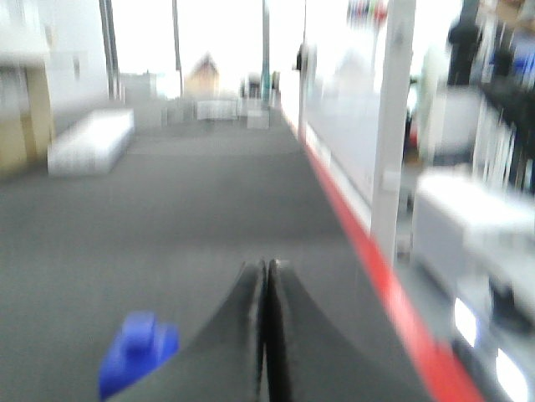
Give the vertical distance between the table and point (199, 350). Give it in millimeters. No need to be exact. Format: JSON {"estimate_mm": 219}
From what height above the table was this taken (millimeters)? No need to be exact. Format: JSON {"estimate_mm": 269}
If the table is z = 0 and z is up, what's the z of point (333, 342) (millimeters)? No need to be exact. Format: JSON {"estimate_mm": 218}
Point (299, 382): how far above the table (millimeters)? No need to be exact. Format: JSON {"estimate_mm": 220}
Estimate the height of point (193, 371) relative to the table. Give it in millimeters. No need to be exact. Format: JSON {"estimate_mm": 220}
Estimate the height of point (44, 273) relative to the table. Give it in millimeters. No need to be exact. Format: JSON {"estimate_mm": 0}
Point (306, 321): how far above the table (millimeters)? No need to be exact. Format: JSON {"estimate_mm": 218}
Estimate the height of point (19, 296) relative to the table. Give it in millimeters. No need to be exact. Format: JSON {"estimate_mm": 0}
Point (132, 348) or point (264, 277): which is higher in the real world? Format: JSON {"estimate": "point (264, 277)"}
